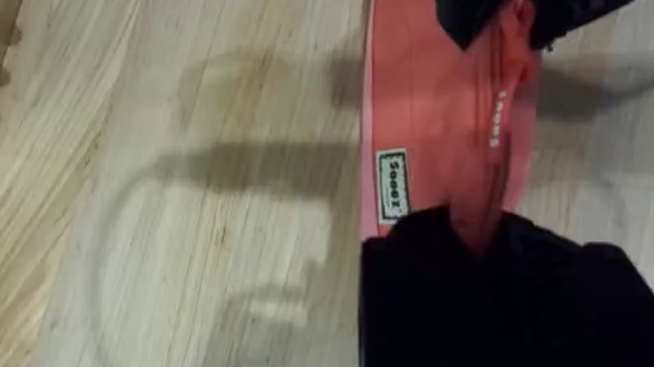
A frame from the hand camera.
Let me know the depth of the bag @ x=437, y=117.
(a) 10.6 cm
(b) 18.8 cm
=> b
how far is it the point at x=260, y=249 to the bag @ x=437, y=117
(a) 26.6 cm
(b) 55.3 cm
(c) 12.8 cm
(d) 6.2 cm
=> c
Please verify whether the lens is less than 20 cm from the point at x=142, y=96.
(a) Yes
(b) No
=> b
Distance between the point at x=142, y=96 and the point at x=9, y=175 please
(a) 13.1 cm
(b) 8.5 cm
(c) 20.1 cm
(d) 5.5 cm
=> b
